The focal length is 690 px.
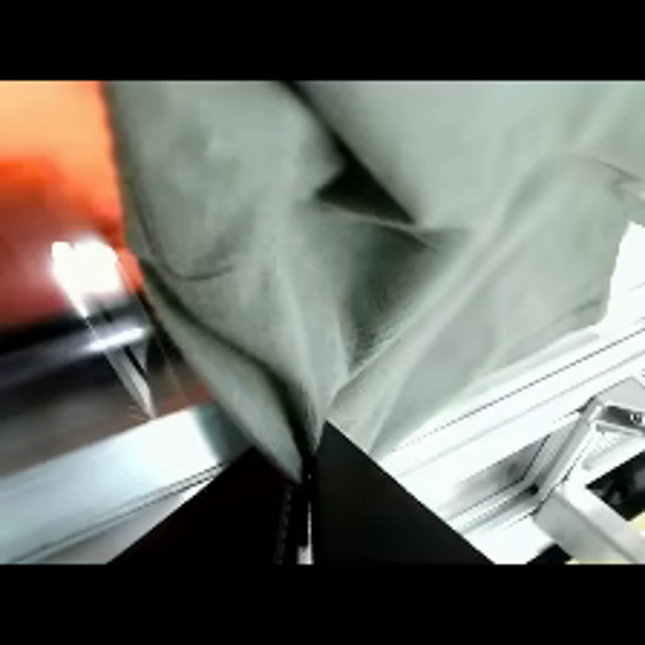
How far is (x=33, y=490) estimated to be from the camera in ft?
0.641

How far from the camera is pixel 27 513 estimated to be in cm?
20.1

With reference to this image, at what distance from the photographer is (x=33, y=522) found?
205 millimetres

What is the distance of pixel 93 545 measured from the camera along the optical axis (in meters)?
0.231
